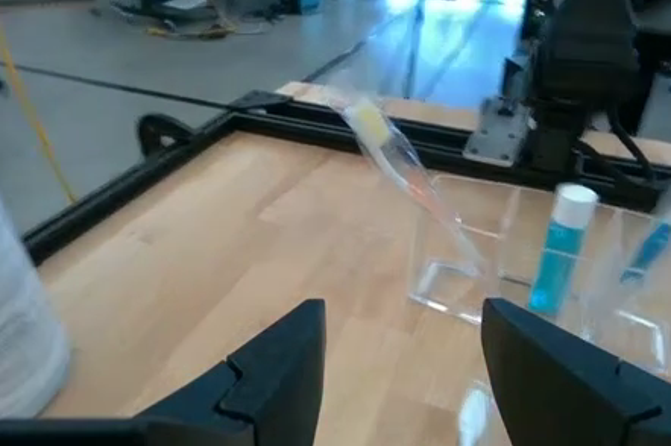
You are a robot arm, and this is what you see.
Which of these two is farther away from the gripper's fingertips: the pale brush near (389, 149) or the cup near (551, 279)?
the cup
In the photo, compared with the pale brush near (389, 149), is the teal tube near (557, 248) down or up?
down
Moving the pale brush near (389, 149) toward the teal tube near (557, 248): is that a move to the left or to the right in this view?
right
